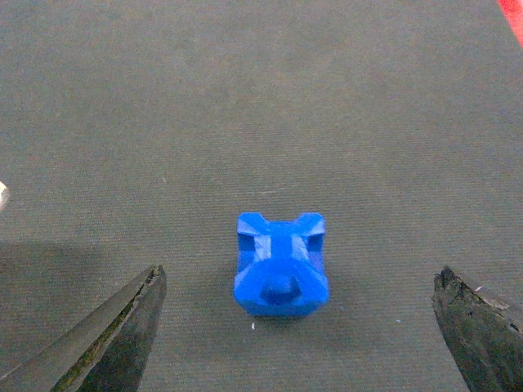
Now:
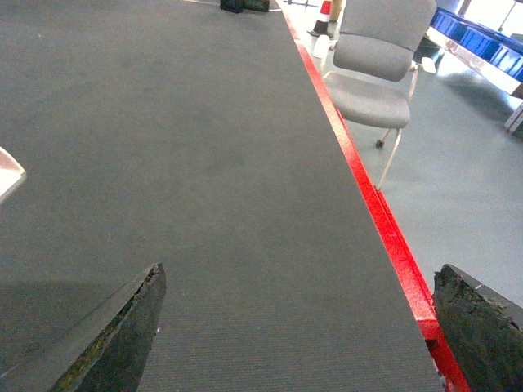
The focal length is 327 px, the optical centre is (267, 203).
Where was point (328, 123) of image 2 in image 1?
out of view
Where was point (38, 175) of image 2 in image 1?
[58, 95]
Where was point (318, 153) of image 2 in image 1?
[454, 14]
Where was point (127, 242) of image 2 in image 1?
[189, 189]
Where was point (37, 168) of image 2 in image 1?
[56, 83]
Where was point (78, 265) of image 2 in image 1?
[131, 228]
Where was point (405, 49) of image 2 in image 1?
out of view
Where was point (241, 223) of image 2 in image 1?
[349, 147]
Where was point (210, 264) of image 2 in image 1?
hidden
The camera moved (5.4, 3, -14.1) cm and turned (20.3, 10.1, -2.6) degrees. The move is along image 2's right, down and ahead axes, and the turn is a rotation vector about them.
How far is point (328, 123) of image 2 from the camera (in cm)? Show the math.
Match in image 1: out of view, so can't triangulate
Depth ≈ 67.7 cm
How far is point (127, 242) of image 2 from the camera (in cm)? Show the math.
Match in image 1: (189, 189)
Lens distortion: small
Corrected for the turn = (189, 189) rotated by (-20.3, -10.1, 2.6) degrees = (116, 306)
Shift in y = 306 - 242 = 64 px
Pixels from centre = 306 - 203 = 103 px
Depth = (focal length × move down - pixels from centre × move ahead) / shift = (327 × 3 - 103 × (-14.1)) / 64 = (981 - (-1452.3)) / 64 = 2433.3 / 64 = 38.0 cm
